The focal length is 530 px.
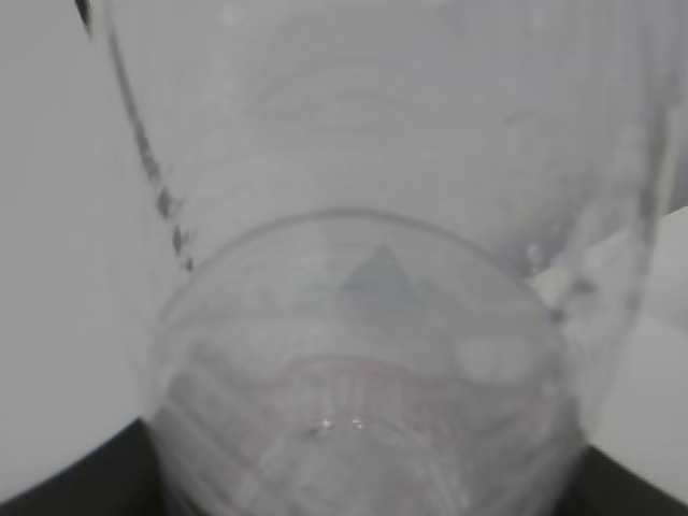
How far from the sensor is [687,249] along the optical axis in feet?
1.463

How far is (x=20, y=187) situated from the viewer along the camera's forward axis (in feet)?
1.073

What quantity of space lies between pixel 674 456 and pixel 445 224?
0.709 ft

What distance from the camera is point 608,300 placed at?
0.406 m

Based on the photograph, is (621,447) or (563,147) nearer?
(621,447)

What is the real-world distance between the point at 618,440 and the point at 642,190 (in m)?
0.297

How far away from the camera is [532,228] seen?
46.8 centimetres

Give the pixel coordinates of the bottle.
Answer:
[366, 270]

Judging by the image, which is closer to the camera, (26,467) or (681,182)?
(26,467)

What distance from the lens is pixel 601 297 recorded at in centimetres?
41.1

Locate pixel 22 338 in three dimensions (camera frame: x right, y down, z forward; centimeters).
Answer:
(-19.4, 5.9, 32.2)

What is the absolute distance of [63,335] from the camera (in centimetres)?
33.1

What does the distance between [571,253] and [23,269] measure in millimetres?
427

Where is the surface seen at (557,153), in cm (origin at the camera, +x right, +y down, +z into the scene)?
(18.9, -7.7, 47.1)

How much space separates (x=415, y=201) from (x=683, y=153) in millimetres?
298

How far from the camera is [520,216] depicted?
46.1 centimetres

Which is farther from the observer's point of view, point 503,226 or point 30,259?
point 503,226

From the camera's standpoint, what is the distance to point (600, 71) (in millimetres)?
474
